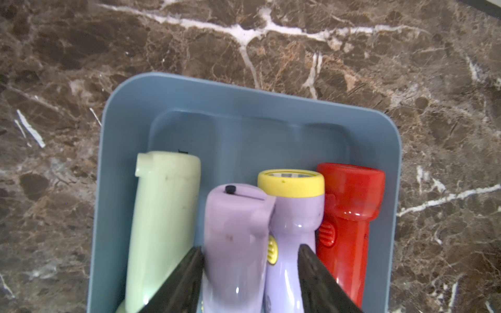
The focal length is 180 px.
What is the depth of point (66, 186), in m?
0.121
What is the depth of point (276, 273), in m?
0.114
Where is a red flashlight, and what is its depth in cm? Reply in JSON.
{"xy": [350, 211], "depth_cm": 11.8}
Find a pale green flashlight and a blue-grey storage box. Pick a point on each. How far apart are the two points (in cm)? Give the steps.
Pale green flashlight: at (162, 211), depth ≈ 9.8 cm
Blue-grey storage box: at (244, 121), depth ≈ 14.2 cm
Difference in the image plane ≈ 7.0 cm
Depth difference = 14.2 - 9.8 = 4.4 cm
Distance = √(difference in the image plane² + depth difference²) = √(7.0² + 4.4²) = 8.3 cm
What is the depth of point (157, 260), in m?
0.095
